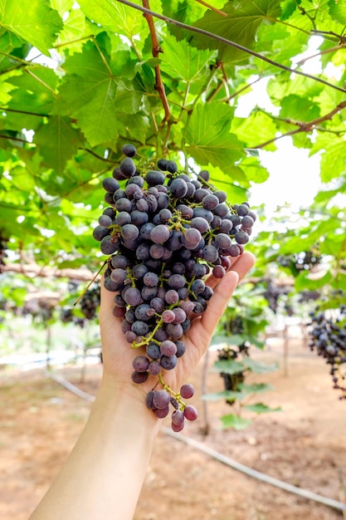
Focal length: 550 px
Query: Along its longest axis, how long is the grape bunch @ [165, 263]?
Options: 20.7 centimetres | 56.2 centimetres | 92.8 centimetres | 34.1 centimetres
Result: 20.7 centimetres
